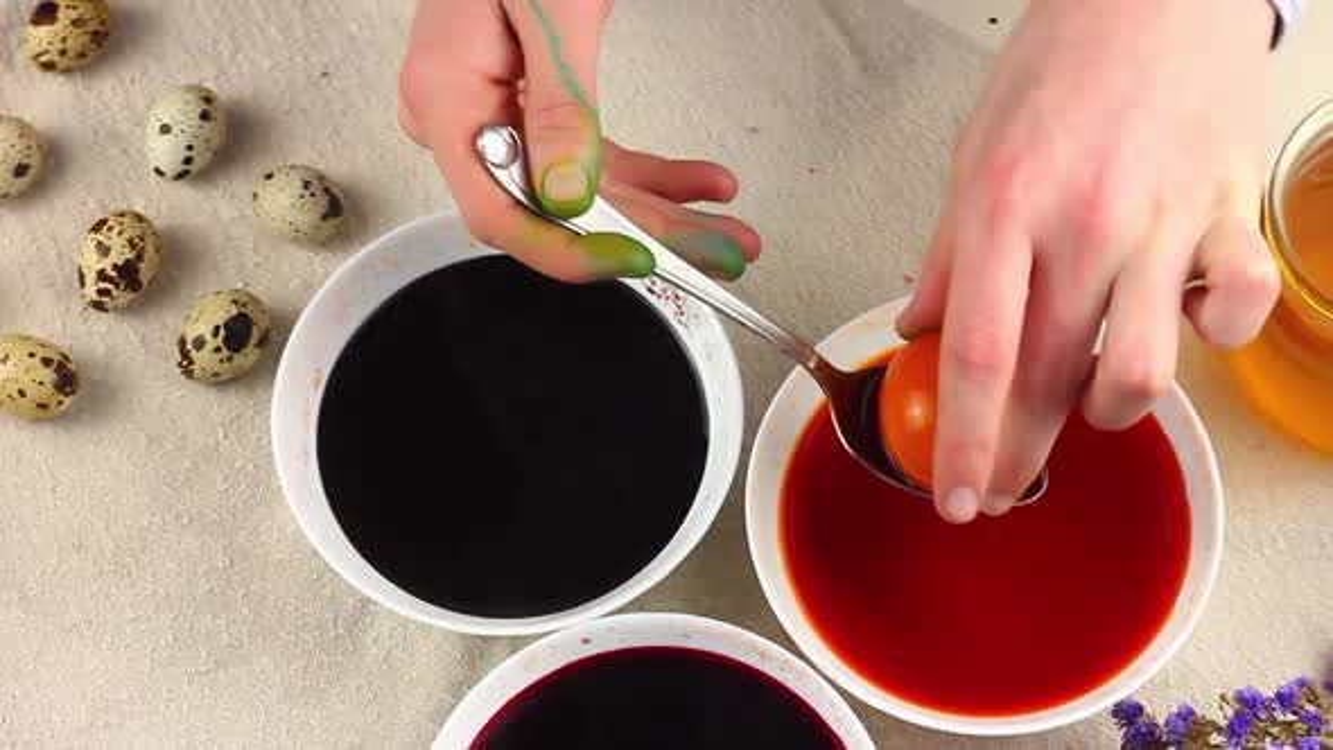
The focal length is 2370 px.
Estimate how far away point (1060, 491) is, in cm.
70.8
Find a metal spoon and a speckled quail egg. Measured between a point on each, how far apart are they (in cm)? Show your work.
Metal spoon: pixel (708, 292), depth ~ 65.9 cm
Speckled quail egg: pixel (118, 260), depth ~ 75.8 cm
Difference in the image plane ~ 18.7 cm
Depth difference = 75.8 - 65.9 = 9.9 cm
Total distance = sqrt(difference in the image plane**2 + depth difference**2) = sqrt(18.7**2 + 9.9**2) = 21.2 cm
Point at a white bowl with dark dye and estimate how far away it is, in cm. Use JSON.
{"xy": [362, 303], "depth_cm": 73.3}
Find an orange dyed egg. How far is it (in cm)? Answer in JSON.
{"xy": [911, 407], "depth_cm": 64.3}
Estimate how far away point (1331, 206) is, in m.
0.71
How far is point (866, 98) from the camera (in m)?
0.78
